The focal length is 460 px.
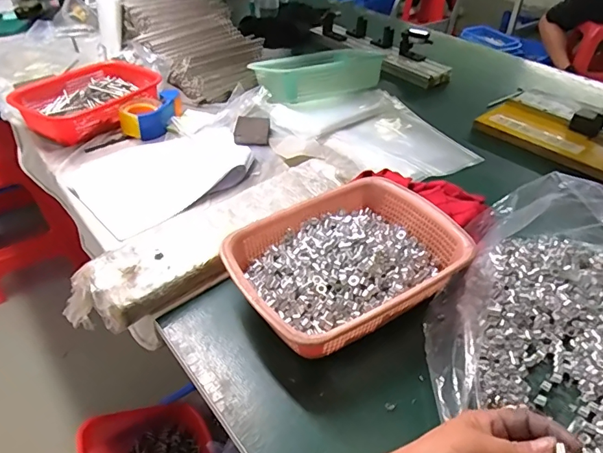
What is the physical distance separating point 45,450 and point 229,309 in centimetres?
117.5

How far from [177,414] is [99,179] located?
618 millimetres

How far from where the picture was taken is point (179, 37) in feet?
3.89

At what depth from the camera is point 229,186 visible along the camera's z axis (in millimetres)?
811

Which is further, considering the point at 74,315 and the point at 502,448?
the point at 74,315

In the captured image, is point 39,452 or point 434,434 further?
point 39,452

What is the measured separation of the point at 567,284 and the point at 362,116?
1.878 ft

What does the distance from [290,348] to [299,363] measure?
23mm

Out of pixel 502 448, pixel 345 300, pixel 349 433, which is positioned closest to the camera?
pixel 502 448

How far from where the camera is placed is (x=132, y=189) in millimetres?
969

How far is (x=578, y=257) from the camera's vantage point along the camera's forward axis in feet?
2.06

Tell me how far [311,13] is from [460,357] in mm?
1324

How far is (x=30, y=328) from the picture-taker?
1473 millimetres

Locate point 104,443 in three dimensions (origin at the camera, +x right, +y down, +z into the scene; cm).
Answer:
(-45.3, 49.8, 104.4)

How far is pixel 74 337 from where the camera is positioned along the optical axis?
1.39 metres

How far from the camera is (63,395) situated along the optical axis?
1.42 m

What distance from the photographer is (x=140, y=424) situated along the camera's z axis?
1.10 metres

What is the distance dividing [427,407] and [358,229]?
0.25 meters

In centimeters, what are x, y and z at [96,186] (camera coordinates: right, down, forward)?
(-40.6, -7.8, 90.8)

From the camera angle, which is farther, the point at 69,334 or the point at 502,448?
the point at 69,334

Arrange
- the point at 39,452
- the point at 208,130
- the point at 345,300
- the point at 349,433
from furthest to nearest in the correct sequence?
the point at 39,452 → the point at 208,130 → the point at 345,300 → the point at 349,433

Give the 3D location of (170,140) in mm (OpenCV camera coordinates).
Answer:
(-268, -176, 944)

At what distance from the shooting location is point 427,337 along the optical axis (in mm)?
557
